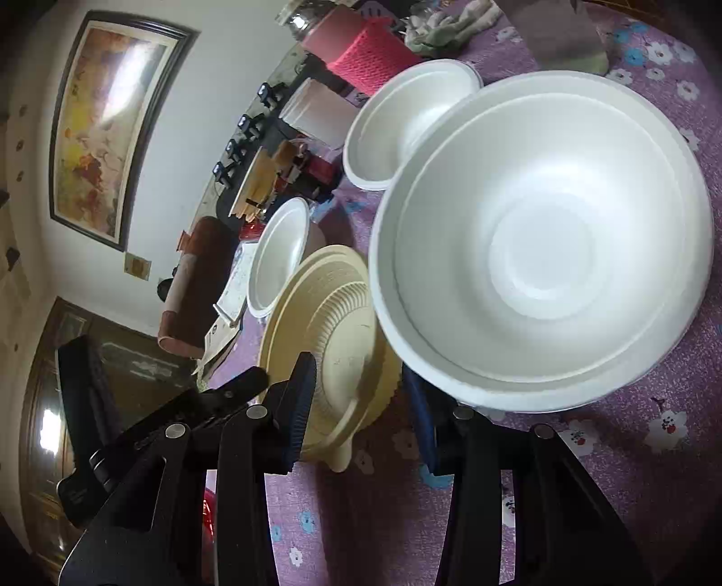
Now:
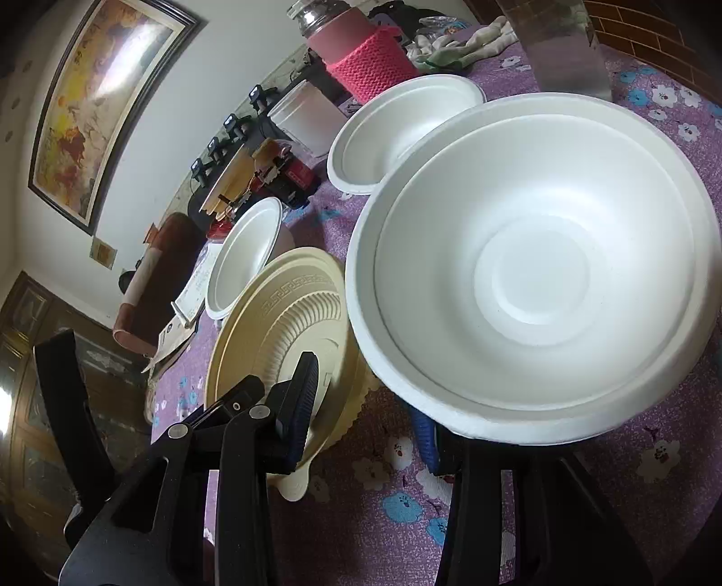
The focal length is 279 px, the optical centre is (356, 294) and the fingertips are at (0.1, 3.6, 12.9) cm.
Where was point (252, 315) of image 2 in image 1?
[293, 310]
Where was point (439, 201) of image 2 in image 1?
[450, 193]
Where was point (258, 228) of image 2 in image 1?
[288, 228]
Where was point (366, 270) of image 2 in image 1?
[387, 263]
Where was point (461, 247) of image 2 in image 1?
[474, 230]
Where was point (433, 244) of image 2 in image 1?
[448, 234]
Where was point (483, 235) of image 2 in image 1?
[494, 216]
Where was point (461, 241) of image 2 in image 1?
[474, 225]
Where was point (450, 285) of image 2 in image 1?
[466, 268]
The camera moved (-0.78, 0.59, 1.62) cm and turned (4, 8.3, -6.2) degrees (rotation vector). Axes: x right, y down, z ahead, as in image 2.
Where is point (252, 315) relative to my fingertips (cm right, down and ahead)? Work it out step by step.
Match in image 1: (293, 310)
Lens distortion: small
Without the rotation = (293, 310) rotated by (-4, -8.3, 6.2) degrees = (246, 321)
Shift in x = 246 - 252 = -6 px, too small to triangulate
Estimated depth ≈ 19.0 cm
Right of the camera ≈ -7.4 cm
Down from the camera ≈ 1.5 cm
Offset = (right, down, depth) - fingertips = (-7.4, 1.5, 19.0) - (0.1, 3.6, 12.9) = (-7.5, -2.1, 6.1) cm
Would the fingertips close on that exact spot? no
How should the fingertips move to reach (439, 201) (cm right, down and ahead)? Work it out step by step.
Match in image 1: (450, 193)
Lens distortion: too large to triangulate
Estimated depth ≈ 13.9 cm
Right of the camera ≈ 4.5 cm
Down from the camera ≈ -5.0 cm
Offset = (right, down, depth) - fingertips = (4.5, -5.0, 13.9) - (0.1, 3.6, 12.9) = (4.4, -8.6, 1.0) cm
Would the fingertips close on that exact spot? no
